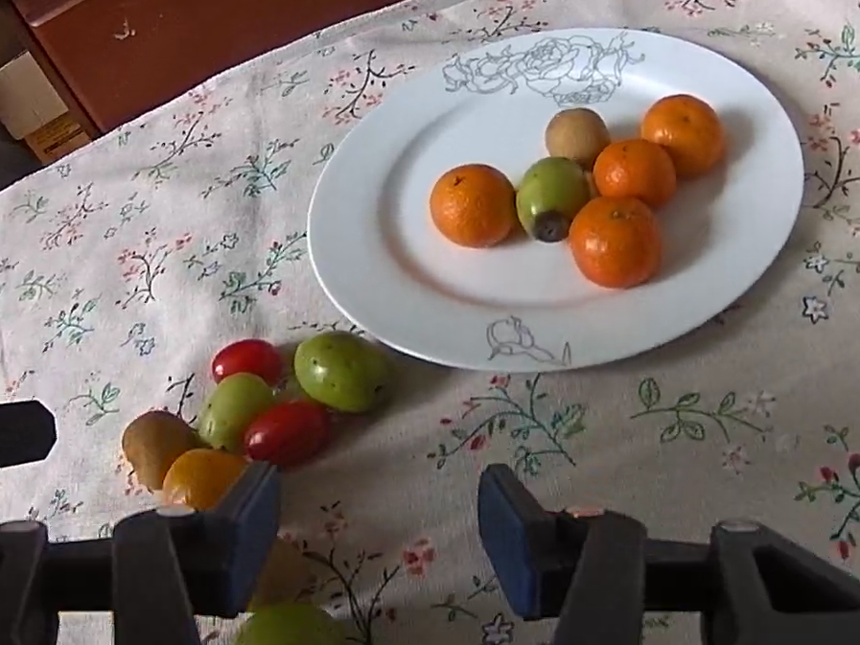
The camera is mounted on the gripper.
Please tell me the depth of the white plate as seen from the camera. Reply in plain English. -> Close to 245mm.
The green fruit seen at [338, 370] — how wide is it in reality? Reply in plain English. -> I'd estimate 34mm.
